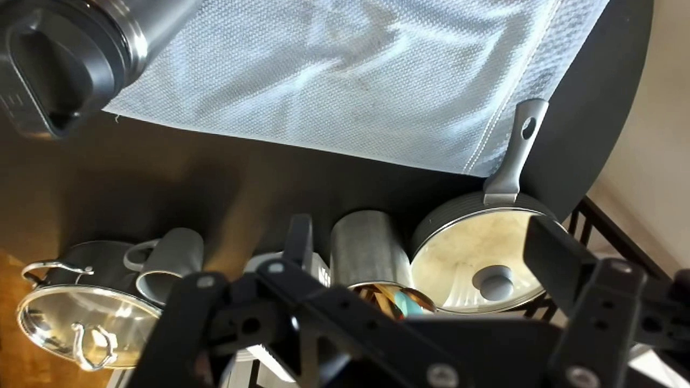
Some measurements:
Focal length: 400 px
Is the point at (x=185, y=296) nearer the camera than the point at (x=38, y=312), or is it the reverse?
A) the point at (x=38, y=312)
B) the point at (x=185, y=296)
B
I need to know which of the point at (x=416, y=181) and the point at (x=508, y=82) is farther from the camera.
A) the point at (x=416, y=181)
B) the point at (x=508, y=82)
A
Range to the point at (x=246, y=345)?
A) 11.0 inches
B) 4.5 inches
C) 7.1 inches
B
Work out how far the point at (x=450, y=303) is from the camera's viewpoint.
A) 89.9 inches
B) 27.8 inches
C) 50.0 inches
B
